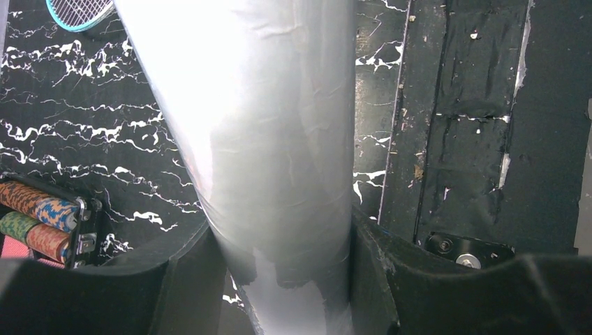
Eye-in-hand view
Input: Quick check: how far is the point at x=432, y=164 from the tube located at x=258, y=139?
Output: approx 262 mm
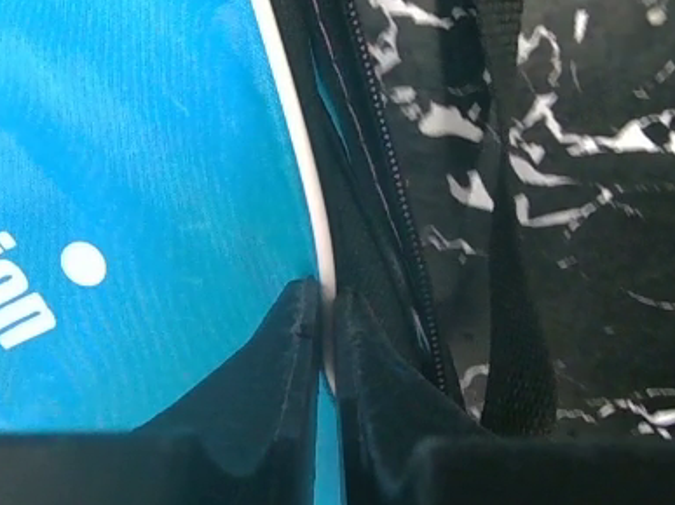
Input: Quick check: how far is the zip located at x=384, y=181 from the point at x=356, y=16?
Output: approx 37 mm
